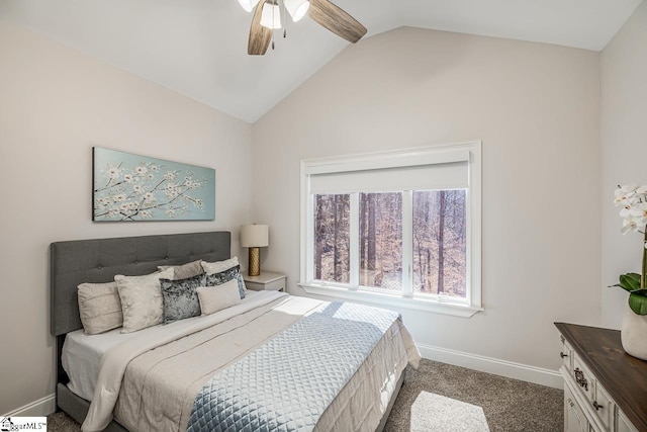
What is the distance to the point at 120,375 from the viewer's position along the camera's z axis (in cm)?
151

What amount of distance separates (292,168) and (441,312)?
2245mm

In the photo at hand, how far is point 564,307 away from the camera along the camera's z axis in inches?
87.0

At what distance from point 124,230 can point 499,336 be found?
337cm

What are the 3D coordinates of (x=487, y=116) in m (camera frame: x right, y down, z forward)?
(1.44, -0.87, 2.44)

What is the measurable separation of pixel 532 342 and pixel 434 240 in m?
1.12

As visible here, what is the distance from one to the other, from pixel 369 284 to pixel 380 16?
2.69m

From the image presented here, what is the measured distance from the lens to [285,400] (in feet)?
3.90

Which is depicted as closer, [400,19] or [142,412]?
[142,412]

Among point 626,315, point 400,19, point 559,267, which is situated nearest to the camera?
point 626,315

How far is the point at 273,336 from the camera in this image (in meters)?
1.85

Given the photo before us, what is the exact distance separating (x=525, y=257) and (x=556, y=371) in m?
0.92

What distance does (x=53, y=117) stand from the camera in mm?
1985

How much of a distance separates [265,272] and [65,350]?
1938 mm

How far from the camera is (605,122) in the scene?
6.69 ft

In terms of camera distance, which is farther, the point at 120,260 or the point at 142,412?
the point at 120,260

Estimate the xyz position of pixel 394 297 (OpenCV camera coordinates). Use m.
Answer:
(0.73, 0.84, 2.85)

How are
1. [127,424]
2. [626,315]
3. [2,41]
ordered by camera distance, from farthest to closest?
[2,41] > [127,424] > [626,315]

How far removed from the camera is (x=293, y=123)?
3.40m

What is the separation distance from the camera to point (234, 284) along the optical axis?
243cm

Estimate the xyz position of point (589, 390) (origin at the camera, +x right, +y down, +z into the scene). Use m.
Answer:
(1.12, 0.73, 1.17)

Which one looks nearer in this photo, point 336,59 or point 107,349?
point 107,349

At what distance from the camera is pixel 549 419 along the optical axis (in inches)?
74.9
